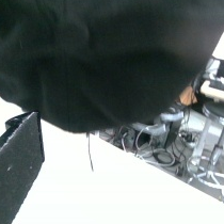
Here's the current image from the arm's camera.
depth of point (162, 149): 1.934 m.
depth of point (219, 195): 1.530 m.
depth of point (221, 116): 1.285 m.
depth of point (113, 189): 0.457 m.
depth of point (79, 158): 0.536 m.
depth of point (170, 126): 1.872 m.
